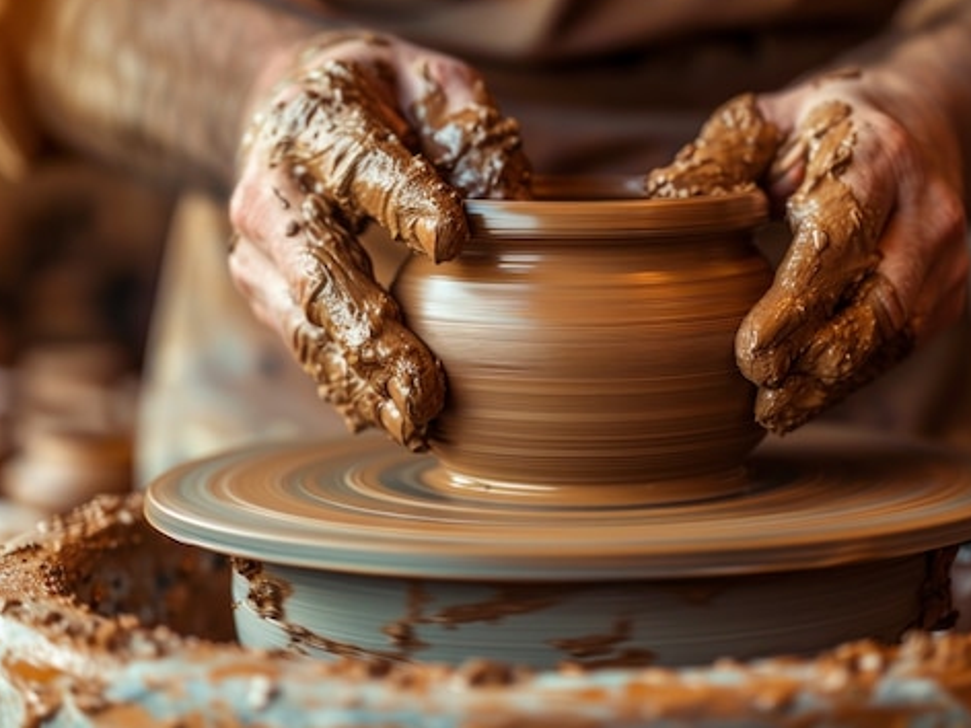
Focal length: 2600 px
sensor-to-point at (517, 389) distance: 95cm
point-to-point distance the point at (474, 266)–the wet clay pot located at (593, 340): 6cm
the point at (739, 73) vs the point at (474, 266) closest: the point at (474, 266)
depth to the wet clay pot located at (593, 340): 94cm
the point at (363, 387) observed depth: 96cm
